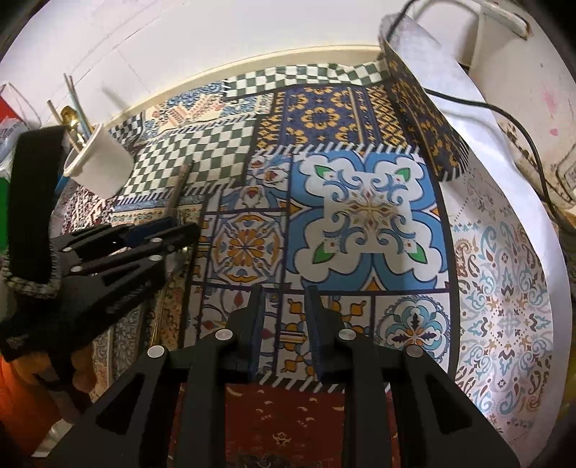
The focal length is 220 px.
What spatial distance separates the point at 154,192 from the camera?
23.6 cm

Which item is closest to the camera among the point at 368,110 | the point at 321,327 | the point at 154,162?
the point at 321,327

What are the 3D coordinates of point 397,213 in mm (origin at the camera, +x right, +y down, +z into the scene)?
(94, -20, 163)

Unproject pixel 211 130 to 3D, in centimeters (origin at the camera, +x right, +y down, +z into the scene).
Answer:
(-9.0, -13.9, 25.3)

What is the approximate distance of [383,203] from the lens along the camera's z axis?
0.553 feet

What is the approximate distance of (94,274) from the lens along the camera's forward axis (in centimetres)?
9.1

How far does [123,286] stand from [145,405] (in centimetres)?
6.6

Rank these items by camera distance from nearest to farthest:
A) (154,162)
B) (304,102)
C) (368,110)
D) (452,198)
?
(452,198)
(368,110)
(304,102)
(154,162)

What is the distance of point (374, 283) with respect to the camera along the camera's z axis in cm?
14.9

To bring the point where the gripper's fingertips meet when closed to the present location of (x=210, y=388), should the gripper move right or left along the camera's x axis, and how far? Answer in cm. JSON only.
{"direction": "left", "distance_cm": 2.2}

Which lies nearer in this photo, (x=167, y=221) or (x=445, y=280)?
(x=445, y=280)

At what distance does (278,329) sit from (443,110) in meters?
0.279

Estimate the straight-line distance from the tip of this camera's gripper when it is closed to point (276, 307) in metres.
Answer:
0.034

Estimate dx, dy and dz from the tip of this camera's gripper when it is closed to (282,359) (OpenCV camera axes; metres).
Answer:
(0.000, 0.052, 0.014)

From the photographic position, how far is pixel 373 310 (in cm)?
14.2

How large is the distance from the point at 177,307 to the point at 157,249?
0.071 meters

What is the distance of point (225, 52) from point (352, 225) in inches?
12.18

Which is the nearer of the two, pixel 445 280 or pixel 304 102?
pixel 445 280

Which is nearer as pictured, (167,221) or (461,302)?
(461,302)

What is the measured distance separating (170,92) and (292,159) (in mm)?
274

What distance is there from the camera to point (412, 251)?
0.150 m

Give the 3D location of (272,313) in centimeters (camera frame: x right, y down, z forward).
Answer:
(-0.7, 5.6, 15.8)

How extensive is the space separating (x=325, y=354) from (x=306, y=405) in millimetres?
96

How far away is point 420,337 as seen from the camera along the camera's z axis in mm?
126

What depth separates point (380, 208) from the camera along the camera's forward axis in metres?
0.168

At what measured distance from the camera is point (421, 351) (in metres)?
0.062

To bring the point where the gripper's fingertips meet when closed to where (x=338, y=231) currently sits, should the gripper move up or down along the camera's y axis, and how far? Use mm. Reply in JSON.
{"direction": "up", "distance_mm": 42}
